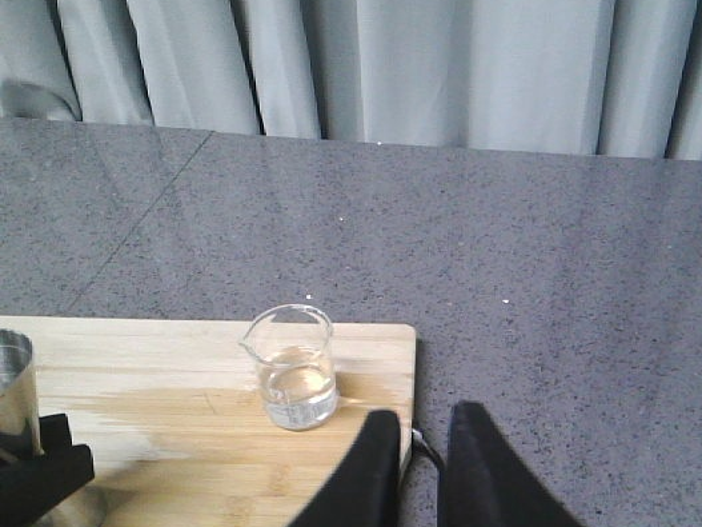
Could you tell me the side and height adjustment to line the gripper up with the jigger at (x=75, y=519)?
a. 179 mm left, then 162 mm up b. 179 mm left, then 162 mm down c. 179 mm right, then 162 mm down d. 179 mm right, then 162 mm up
b
